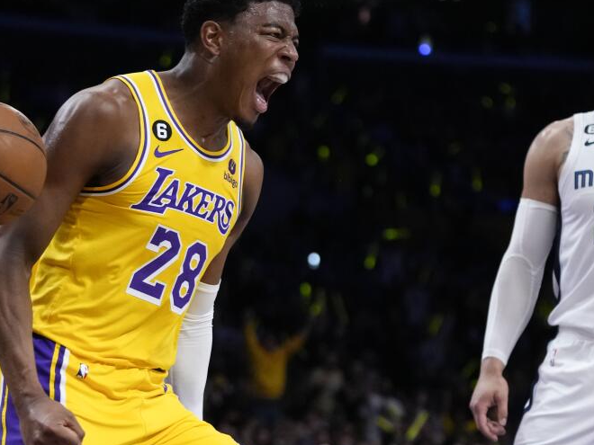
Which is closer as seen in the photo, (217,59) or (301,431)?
(217,59)

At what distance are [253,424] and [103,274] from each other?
8899 millimetres

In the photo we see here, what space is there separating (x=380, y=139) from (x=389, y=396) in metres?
7.34

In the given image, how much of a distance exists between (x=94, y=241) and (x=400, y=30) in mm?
21325

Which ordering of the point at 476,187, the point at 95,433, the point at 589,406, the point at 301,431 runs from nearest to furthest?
the point at 95,433 → the point at 589,406 → the point at 301,431 → the point at 476,187

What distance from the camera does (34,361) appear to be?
3595 mm

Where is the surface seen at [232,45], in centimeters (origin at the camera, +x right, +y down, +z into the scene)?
(-19, -53, 400)

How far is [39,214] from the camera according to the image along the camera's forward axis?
364 centimetres

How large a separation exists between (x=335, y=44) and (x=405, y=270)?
19.6 ft

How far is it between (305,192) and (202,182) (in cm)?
1725

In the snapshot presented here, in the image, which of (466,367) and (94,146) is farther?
(466,367)

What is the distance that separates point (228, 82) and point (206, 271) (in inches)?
25.7

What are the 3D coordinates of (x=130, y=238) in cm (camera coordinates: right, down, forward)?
(-47, 5, 379)

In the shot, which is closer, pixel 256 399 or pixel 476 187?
pixel 256 399

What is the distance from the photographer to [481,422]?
177 inches

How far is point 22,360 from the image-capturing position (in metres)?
3.54

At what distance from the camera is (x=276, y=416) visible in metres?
15.2

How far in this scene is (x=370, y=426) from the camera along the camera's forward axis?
1503 cm

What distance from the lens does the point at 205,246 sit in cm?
396

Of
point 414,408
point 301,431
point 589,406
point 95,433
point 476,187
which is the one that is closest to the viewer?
point 95,433

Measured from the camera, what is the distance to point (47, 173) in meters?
3.68

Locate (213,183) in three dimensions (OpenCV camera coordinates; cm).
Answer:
(-25, -12, 396)

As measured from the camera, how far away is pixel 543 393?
452 centimetres
